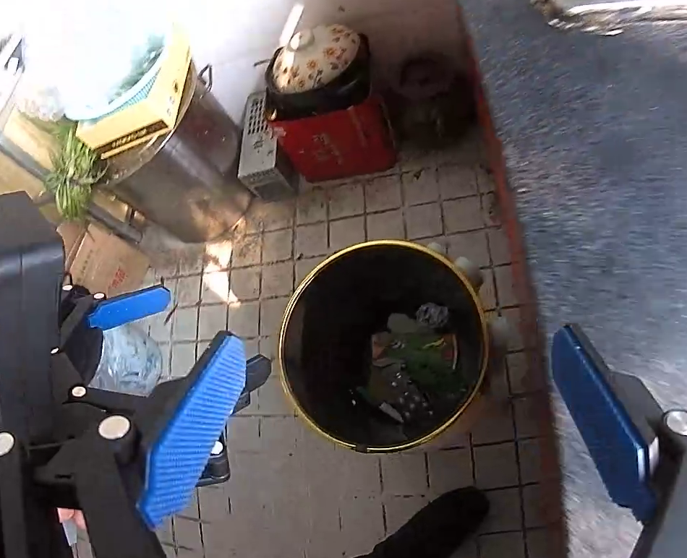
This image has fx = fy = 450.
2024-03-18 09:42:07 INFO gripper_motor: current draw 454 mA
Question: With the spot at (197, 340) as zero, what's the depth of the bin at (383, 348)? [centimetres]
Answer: -50.0

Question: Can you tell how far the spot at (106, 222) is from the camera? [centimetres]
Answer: 123.6

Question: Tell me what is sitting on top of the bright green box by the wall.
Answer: The box by the wall is red, not green, and a dark pot with a flowered lid sits on it.

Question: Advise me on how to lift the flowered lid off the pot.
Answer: Grip its top knob gently.

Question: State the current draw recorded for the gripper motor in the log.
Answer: The gripper motor's recorded current draw is 454 mA.

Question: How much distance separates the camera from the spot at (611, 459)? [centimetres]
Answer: 7.5

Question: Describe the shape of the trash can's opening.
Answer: The trash can's opening is round.

